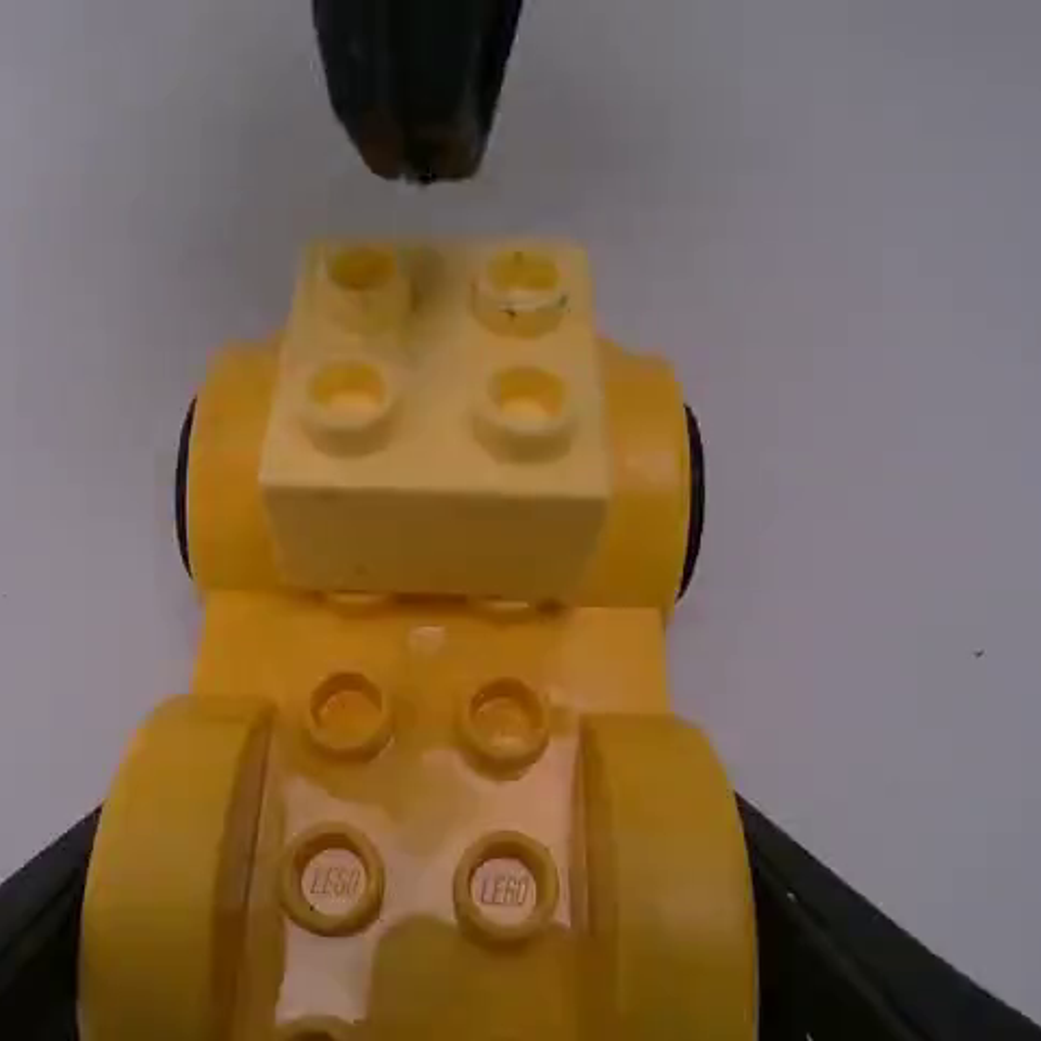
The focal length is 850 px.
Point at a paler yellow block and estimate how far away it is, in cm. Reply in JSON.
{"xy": [432, 413], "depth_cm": 8.4}
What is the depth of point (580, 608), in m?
0.097
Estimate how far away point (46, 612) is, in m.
0.114
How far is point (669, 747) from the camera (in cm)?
7.9
